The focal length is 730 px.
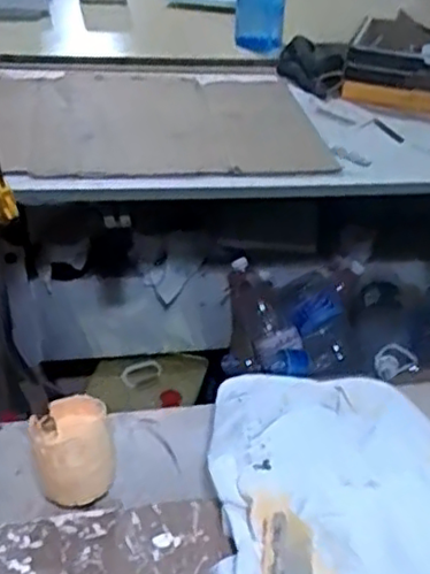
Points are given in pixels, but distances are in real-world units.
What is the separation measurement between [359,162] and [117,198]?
40.6 cm

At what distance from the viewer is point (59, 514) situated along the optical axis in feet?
1.726

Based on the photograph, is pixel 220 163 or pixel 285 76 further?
pixel 285 76

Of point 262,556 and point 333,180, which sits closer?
point 262,556

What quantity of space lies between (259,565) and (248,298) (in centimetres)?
114.4

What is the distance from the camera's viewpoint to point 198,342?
1.646m

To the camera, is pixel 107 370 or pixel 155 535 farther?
pixel 107 370

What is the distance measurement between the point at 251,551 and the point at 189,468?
0.459 feet

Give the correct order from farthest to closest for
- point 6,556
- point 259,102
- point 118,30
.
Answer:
point 118,30 → point 259,102 → point 6,556

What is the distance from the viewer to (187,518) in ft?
1.729

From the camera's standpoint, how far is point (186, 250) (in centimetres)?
160.3

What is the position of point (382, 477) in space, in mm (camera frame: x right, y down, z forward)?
(130, 148, 549)

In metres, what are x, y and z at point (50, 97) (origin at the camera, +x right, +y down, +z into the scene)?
(-0.314, -0.357, 1.456)

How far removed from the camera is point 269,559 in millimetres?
445

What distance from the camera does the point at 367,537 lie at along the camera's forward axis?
0.496m

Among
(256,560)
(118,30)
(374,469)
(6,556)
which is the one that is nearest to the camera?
(256,560)

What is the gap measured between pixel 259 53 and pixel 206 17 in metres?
0.533

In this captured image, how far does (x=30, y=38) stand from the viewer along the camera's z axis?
1.783 m

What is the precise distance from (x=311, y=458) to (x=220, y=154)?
741 millimetres

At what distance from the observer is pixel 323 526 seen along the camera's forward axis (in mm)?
501

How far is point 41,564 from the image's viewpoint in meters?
0.489

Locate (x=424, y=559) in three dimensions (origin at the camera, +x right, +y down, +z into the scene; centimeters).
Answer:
(14.7, 19.0, 48.5)

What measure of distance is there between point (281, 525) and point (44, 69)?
1.270m
